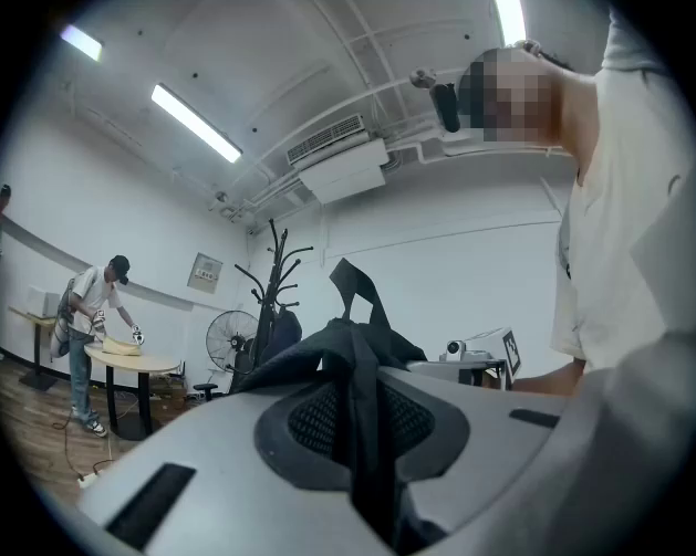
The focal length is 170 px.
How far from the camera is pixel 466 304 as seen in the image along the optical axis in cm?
111.2

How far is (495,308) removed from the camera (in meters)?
0.996

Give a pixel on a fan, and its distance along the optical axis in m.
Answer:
[229,341], 1.715 m

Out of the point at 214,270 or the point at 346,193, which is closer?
the point at 346,193

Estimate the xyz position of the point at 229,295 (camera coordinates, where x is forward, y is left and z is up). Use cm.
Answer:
(251.3, 202.0, -29.7)

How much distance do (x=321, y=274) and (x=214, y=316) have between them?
194.3 cm

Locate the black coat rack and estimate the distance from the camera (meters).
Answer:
(273,284), 0.737 meters

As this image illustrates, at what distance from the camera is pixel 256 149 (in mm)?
1734

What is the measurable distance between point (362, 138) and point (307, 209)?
1412 mm

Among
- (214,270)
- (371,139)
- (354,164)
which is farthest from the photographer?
(214,270)

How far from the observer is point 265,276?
245.1cm

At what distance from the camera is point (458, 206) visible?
1359 millimetres

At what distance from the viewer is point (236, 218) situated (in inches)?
103.64

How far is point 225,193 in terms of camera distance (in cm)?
192.8

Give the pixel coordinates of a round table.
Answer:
[145,362]

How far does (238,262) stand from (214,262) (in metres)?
0.452

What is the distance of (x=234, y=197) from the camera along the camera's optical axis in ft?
7.438

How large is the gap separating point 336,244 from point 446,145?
152.7cm

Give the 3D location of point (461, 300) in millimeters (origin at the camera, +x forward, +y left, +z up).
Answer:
(1138, -883, -171)

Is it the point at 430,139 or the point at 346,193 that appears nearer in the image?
the point at 430,139
